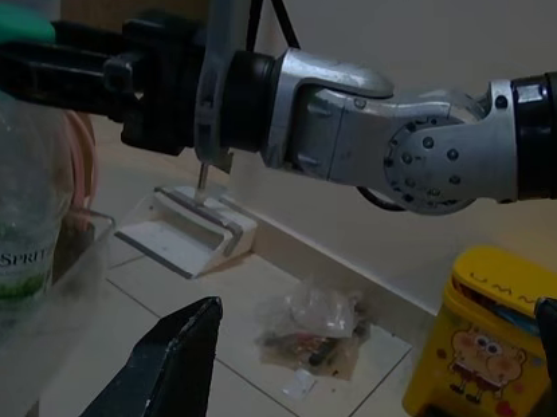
Which one is farther, camera-wise: the spot at (181, 133) or the spot at (248, 216)?
the spot at (248, 216)
Which one is farther, camera-wise: the spot at (506, 164) or the spot at (302, 286)?
the spot at (302, 286)
Which one is farther, camera-wise: the spot at (393, 321) or the spot at (497, 189)?
the spot at (393, 321)
Distance of the spot at (204, 30) from the lens?
25.7 cm
Distance between the spot at (506, 164) and the spot at (393, 321) please
93.4 cm
